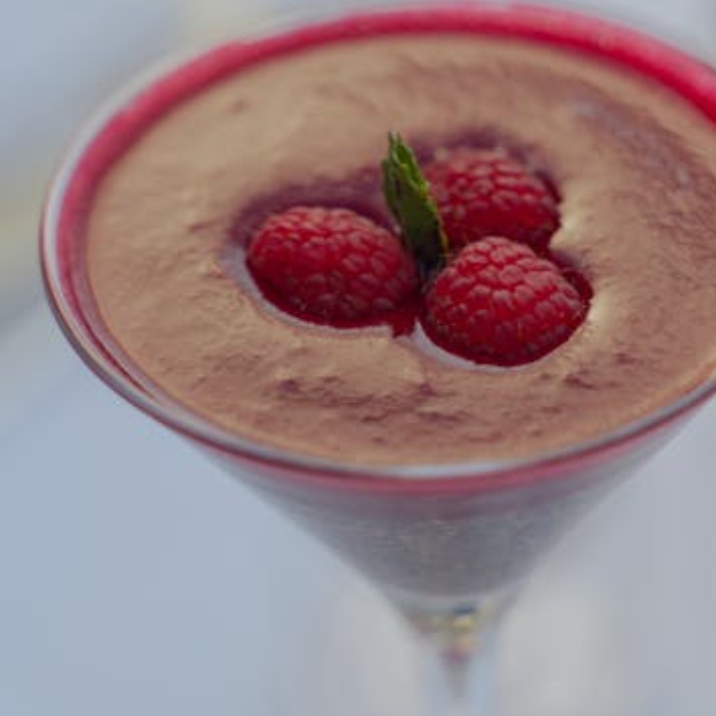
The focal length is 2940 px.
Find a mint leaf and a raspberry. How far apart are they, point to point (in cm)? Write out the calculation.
Mint leaf: at (413, 207), depth ≈ 39.6 cm
Raspberry: at (332, 265), depth ≈ 39.4 cm
Difference in the image plane ≈ 1.3 cm
Depth difference = 39.6 − 39.4 = 0.2 cm
Straight-line distance = √(difference in the image plane² + depth difference²) = √(1.3² + 0.2²) = 1.3 cm
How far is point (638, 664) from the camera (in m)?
0.489
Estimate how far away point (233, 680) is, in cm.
48.6
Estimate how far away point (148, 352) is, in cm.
38.9
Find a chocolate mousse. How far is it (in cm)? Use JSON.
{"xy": [330, 152], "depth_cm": 42.5}
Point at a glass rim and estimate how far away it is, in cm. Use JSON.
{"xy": [415, 472], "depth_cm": 36.3}
